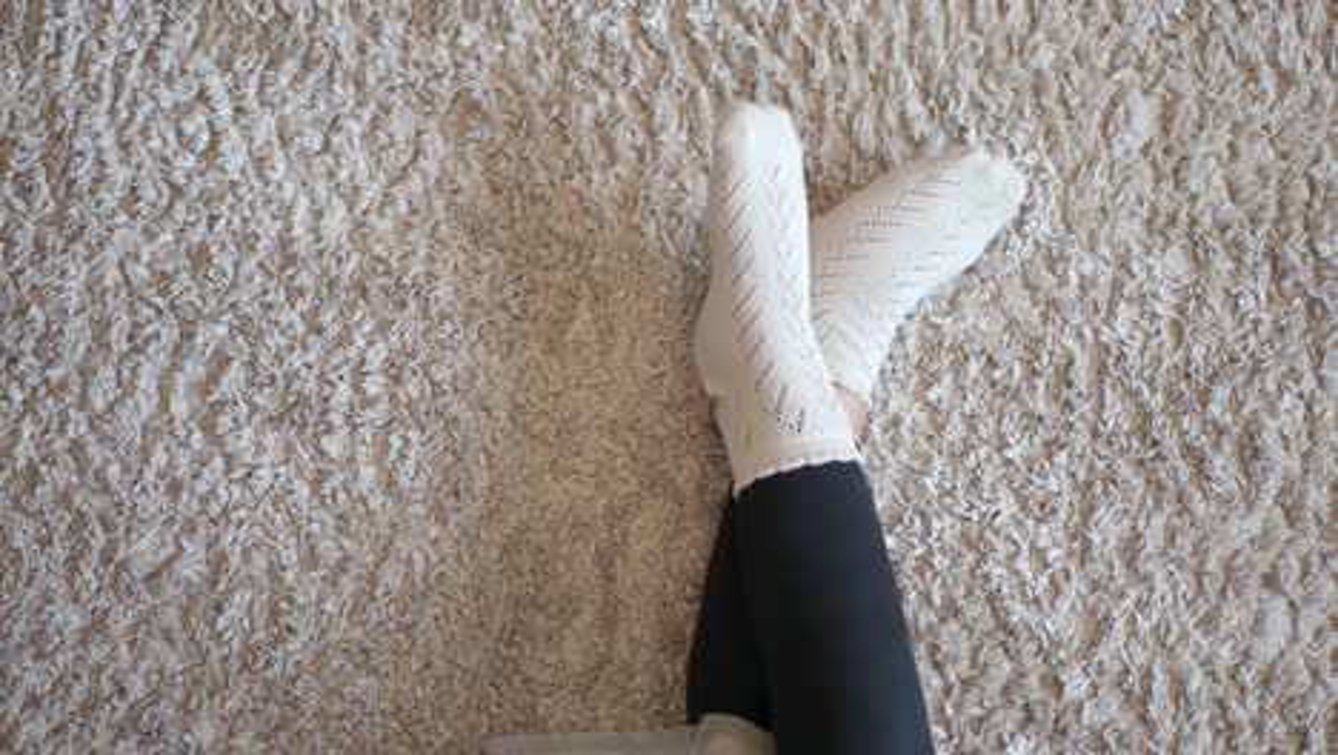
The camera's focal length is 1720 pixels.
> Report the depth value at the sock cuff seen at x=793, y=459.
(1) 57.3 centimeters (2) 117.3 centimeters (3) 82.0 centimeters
2
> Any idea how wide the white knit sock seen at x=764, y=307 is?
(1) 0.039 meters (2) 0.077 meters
2
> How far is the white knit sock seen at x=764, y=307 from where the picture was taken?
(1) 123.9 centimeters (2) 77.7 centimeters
1
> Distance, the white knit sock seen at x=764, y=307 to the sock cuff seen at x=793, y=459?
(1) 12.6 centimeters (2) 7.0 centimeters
1
